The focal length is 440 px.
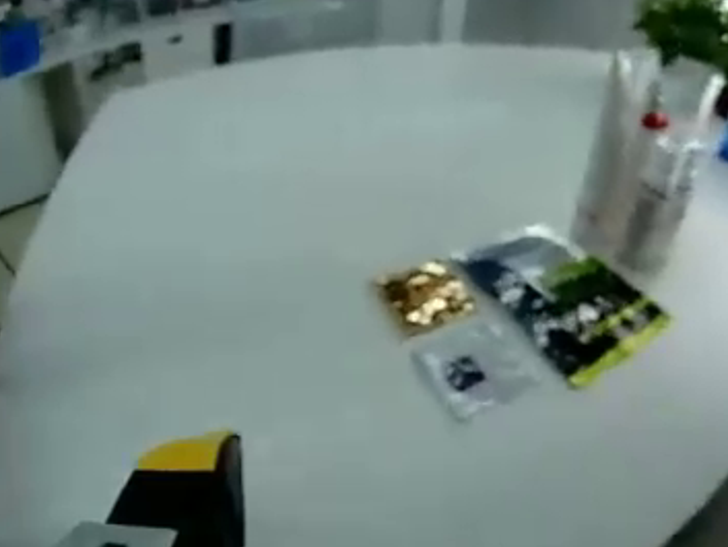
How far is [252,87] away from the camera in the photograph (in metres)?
0.800

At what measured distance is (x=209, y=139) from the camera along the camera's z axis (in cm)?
59.7

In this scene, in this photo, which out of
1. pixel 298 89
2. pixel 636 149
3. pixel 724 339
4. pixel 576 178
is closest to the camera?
pixel 724 339

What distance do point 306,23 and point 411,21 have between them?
900mm

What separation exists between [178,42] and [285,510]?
2.310 metres

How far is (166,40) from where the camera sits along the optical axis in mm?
1863

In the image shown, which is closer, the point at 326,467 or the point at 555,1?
the point at 326,467

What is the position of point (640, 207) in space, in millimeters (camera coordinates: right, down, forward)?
(227, -54, 308)

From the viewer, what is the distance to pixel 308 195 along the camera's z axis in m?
0.459

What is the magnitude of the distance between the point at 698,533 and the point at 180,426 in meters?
0.322

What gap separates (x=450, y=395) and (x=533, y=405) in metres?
0.052

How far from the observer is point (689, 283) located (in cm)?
32.3

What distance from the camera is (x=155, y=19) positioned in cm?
220.4

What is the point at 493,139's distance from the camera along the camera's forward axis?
0.570 meters

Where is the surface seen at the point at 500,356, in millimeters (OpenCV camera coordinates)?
(90, 57, 283)

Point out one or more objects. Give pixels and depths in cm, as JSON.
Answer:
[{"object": "plant", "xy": [698, 17], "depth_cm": 67.4}]

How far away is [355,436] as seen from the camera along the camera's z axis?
246 mm

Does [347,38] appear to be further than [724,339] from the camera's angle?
Yes
